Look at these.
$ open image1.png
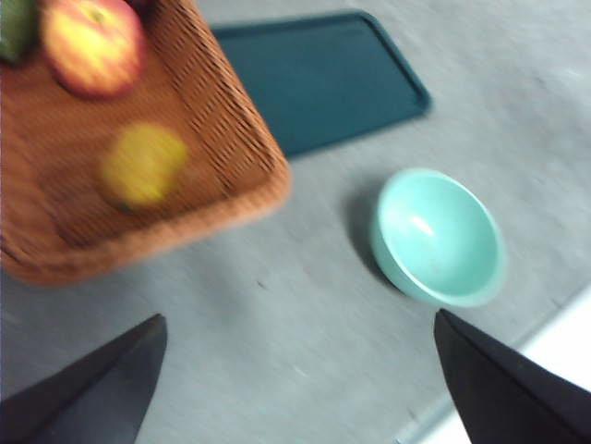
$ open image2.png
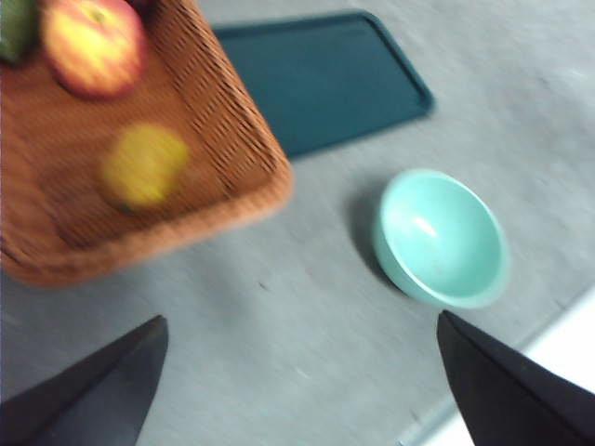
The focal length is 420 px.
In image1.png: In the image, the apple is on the left.
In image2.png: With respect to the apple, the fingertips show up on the right side of the frame.
